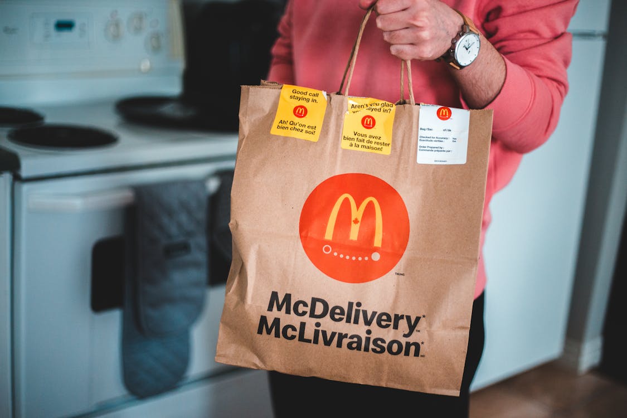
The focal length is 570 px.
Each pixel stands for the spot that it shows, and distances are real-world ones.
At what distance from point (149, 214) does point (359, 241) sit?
57 centimetres

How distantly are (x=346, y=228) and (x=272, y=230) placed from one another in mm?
88

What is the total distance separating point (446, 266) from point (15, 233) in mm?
786

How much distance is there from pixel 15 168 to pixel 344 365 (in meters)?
0.68

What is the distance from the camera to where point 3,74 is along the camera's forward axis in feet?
4.54

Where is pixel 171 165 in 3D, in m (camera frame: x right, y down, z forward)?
(-0.29, -0.09, 1.19)

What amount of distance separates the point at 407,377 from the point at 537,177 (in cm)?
110

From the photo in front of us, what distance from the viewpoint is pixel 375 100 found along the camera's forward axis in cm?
67

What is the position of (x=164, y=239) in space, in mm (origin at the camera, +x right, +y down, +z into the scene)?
(-298, 62, 1138)

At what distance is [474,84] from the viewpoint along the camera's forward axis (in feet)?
2.25

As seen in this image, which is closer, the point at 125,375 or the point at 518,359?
the point at 125,375

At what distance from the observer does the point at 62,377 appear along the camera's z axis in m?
1.12

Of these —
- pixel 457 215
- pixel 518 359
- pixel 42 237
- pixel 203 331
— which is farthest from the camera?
pixel 518 359

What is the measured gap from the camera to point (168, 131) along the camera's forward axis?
1288 mm

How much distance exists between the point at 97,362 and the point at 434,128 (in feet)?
2.82

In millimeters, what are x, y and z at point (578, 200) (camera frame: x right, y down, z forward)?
(812, -26, 1748)

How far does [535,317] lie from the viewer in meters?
1.76

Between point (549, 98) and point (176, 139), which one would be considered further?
point (176, 139)

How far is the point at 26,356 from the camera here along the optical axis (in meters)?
1.08

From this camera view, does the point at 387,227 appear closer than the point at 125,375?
Yes

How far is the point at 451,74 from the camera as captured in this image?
695mm

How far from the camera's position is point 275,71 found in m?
0.96

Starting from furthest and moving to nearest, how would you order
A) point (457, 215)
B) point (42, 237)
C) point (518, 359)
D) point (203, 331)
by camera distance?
point (518, 359)
point (203, 331)
point (42, 237)
point (457, 215)
